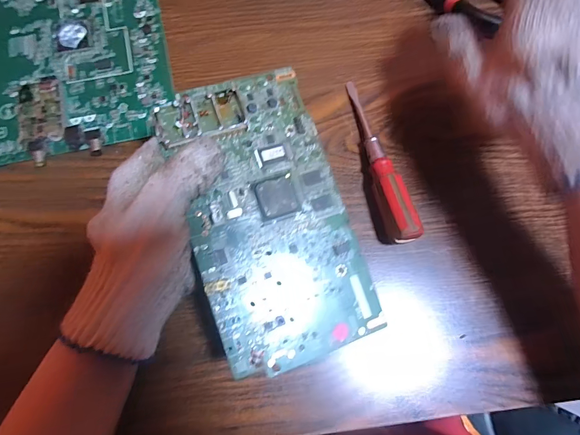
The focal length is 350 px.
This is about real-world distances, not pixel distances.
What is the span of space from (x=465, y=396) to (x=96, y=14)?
1.374 ft

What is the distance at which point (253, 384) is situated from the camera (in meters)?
0.242

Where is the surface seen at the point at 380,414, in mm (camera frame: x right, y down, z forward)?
(61, 135, 244)

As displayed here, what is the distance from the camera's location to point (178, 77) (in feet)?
0.937

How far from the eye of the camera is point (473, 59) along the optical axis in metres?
0.227

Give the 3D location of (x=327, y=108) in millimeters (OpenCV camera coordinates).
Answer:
(30, -92, 295)

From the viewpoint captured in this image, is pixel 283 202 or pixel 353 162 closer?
pixel 283 202

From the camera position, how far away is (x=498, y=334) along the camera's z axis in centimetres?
26.3

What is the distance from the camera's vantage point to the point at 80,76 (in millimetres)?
272

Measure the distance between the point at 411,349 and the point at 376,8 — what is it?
295mm

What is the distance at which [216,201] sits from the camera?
0.215m

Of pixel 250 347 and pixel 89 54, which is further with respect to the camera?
pixel 89 54

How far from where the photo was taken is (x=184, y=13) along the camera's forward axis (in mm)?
298

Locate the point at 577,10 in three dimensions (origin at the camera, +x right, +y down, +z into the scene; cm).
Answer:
(14.9, -10.8, 19.4)

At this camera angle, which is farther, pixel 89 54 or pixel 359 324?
pixel 89 54

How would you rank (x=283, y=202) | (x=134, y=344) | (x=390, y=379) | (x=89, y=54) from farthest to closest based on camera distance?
(x=89, y=54) → (x=390, y=379) → (x=283, y=202) → (x=134, y=344)

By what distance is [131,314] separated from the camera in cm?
17.9

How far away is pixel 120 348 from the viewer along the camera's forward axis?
0.180 metres

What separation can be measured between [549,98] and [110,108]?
29.3 cm

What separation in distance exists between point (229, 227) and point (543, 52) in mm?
197

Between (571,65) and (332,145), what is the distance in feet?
0.486

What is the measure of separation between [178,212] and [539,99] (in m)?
0.205

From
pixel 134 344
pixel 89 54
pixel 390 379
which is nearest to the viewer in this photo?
pixel 134 344
